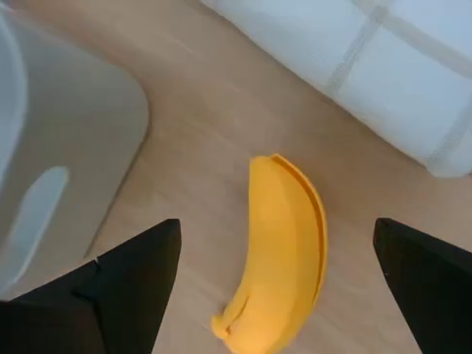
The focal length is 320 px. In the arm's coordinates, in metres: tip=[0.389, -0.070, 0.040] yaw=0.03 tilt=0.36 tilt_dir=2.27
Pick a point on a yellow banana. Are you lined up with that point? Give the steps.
Yellow banana: pixel (278, 261)
Where the gripper would land: (289, 221)
Offset right in the picture: about -0.005 m
Offset up in the picture: about -0.018 m
Picture right, in the arm's axes = (cos(yaw), sin(yaw)) = (cos(0.03), sin(0.03)) = (1.000, 0.030)
Picture up, in the arm's axes = (-sin(yaw), cos(yaw)) = (-0.030, 1.000)
Move = offset right * picture right + offset up * picture up = -0.005 * (1.000, 0.030) + (-0.018) * (-0.030, 1.000) = (-0.004, -0.018) m
Goal = tip + move = (0.389, -0.070) + (-0.004, -0.018) = (0.385, -0.088) m
Distance to move = sqrt((-0.004)^2 + (-0.018)^2) = 0.018 m
Lined up (within 0.02 m)? 0.018 < 0.02, so yes
